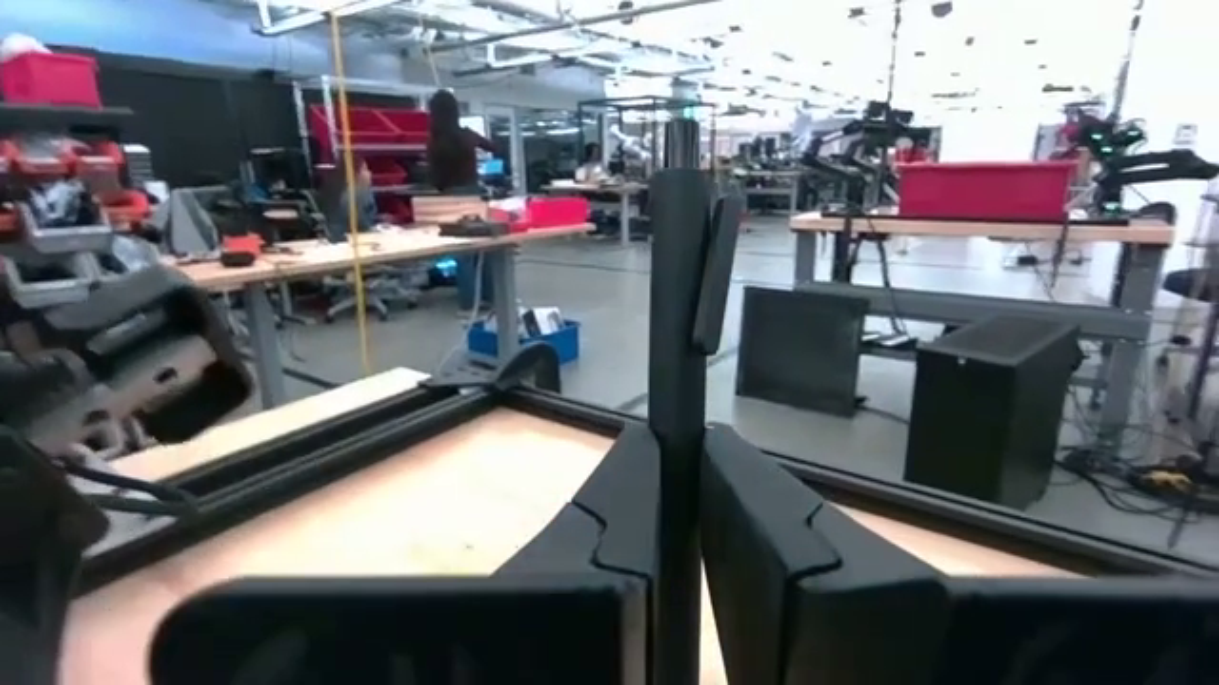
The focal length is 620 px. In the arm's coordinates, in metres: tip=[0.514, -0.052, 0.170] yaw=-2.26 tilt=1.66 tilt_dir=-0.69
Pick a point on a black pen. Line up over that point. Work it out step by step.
Black pen: pixel (677, 307)
Going straight down, the gripper lands at: (671, 448)
Gap right in the image ≈ 0.002 m
Gap up in the image ≈ -0.002 m
Image right, in the arm's axes = (cos(yaw), sin(yaw)) = (cos(-2.26), sin(-2.26)) = (-0.636, -0.772)
Image up, in the arm's axes = (-sin(yaw), cos(yaw)) = (0.772, -0.636)
Move = gap right · image right + gap up · image up = 0.002 · (-0.636, -0.772) + (-0.002) · (0.772, -0.636) = (-0.003, 0.000) m
Goal = tip + move = (0.514, -0.052) + (-0.003, 0.000) = (0.511, -0.052) m
Length of the move = √((-0.003)² + 0.000²) = 0.003 m
Lined up before the move (within 0.02 m)? 0.003 < 0.02, so yes
